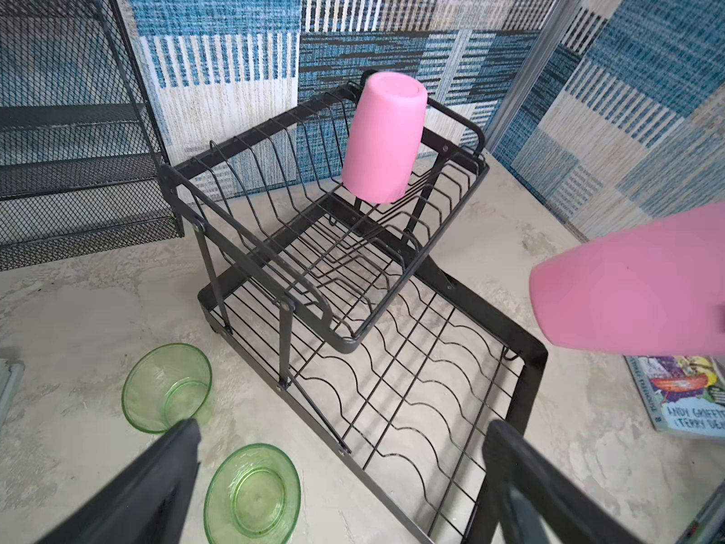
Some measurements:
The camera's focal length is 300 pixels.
Of the two, the surface at (633,137) and the surface at (311,363), the farther is the surface at (633,137).
A string stretched from the surface at (188,301) to the surface at (311,363) would measure 8.1 in.
How much farther the surface at (553,99) is than the surface at (208,309) from the camera: 12.8 in.
